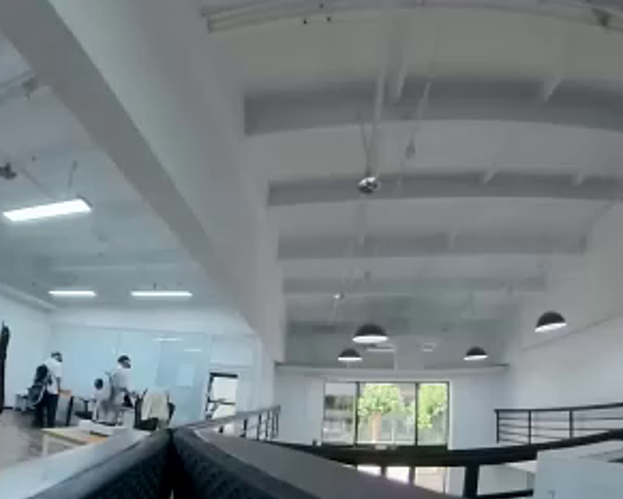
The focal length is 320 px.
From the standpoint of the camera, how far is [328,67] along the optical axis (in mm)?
2638

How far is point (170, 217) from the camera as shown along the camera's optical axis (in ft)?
5.519

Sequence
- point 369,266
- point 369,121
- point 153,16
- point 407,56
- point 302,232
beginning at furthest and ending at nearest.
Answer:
1. point 369,266
2. point 302,232
3. point 369,121
4. point 407,56
5. point 153,16

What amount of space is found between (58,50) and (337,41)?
2.176 m

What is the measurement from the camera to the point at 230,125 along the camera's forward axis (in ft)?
8.323

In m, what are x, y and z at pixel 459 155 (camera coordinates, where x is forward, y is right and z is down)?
(3.907, 1.747, -1.066)

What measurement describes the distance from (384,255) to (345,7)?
4.097 m

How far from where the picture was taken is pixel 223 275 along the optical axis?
8.323 ft

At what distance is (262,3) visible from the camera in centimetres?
180.8

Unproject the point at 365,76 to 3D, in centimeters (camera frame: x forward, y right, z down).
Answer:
(276.8, 52.8, -145.5)

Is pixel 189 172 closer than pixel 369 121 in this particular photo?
Yes

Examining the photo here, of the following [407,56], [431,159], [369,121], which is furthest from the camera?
[431,159]

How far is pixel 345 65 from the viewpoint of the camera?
8.662ft

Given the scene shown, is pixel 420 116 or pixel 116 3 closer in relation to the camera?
pixel 116 3

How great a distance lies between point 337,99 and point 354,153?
88.6 cm

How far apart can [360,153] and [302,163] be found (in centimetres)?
65.9

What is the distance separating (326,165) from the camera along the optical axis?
3971mm

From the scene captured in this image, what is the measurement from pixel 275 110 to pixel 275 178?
4.025ft

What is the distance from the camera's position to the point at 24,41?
24.81 inches

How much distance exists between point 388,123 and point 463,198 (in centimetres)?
186.9

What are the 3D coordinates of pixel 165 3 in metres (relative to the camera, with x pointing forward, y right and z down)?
(1.322, -0.611, -1.277)

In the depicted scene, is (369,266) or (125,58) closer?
(125,58)

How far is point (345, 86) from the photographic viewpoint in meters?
2.850
